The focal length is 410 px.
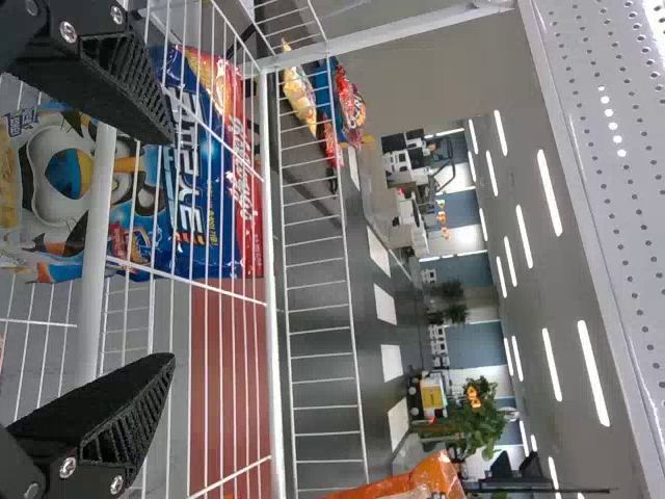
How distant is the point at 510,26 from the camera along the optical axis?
1827 mm

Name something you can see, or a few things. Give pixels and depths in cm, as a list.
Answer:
- orange bag (420, 477): 37.8 cm

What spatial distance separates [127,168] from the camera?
1.414ft

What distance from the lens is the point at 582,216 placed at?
1.350ft

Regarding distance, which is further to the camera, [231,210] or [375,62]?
[375,62]

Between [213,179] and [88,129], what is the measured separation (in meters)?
0.139

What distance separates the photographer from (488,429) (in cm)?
649.4

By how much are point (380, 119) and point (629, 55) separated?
2.008 metres

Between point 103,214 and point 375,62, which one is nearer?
point 103,214

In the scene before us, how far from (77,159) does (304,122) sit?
92.6cm

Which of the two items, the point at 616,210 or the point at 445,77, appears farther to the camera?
the point at 445,77

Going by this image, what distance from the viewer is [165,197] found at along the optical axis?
1.422 ft

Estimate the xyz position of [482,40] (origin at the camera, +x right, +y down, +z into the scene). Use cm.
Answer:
(67.8, -96.8, 189.4)

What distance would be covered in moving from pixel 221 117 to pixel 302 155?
32.11 inches

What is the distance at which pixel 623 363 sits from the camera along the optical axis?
1.210 ft

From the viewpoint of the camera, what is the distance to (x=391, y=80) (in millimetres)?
2112

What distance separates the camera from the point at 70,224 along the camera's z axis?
418 mm

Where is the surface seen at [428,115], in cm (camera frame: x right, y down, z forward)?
(52.3, -75.3, 234.1)
